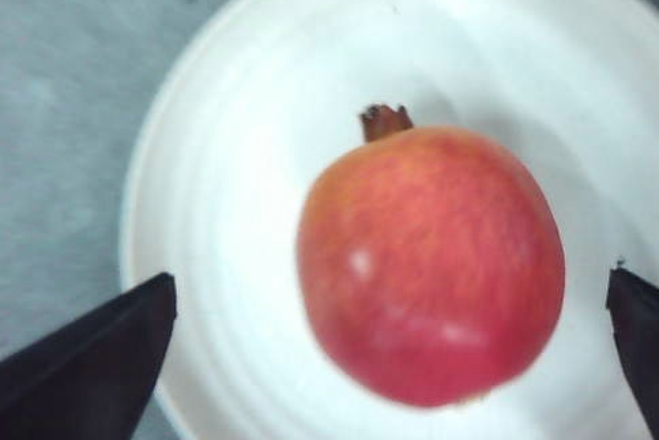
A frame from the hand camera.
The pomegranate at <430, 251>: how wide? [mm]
Around 71 mm, I'd say.
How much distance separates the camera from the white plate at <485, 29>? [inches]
Around 8.6 in.
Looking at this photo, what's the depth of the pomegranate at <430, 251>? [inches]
Depth: 5.7 in.
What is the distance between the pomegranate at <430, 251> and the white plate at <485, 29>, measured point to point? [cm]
Looks like 10.2 cm.
